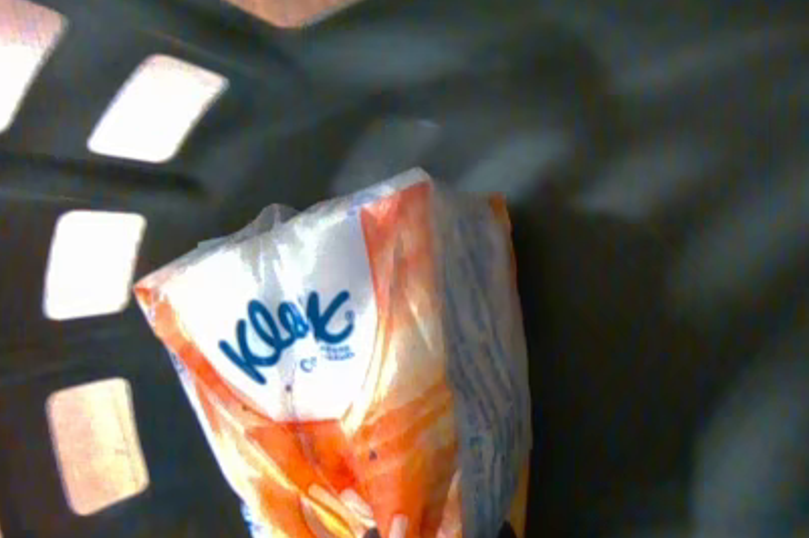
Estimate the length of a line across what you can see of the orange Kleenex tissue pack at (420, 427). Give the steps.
Actual size ≈ 4.7 cm
Edge pixels: (238, 496), (527, 387)
Apparent size = √((527 − 238)² + (496 − 387)²) = 309 px
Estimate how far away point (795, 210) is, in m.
0.10
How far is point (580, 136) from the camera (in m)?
0.11
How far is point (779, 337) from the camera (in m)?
0.10
